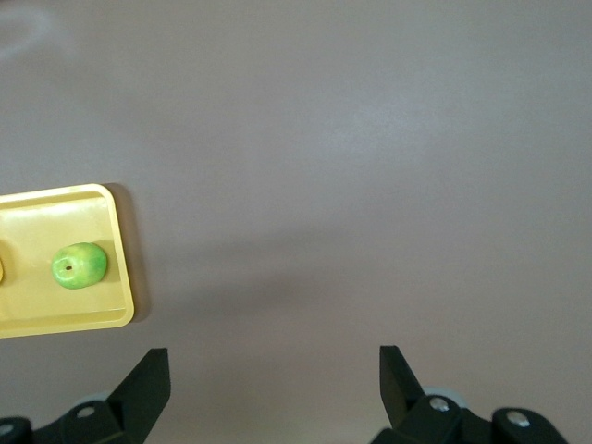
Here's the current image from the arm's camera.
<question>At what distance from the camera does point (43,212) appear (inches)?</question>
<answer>It's roughly 25.8 inches from the lens.</answer>
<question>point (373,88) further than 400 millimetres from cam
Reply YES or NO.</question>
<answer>YES</answer>
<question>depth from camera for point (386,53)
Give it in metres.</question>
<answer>It's 0.582 metres away.</answer>
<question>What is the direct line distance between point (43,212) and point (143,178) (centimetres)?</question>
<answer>Straight line: 20.5 centimetres.</answer>
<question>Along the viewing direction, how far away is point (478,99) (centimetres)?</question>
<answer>The depth is 58.1 centimetres.</answer>
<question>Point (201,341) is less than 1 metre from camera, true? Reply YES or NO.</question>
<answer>YES</answer>
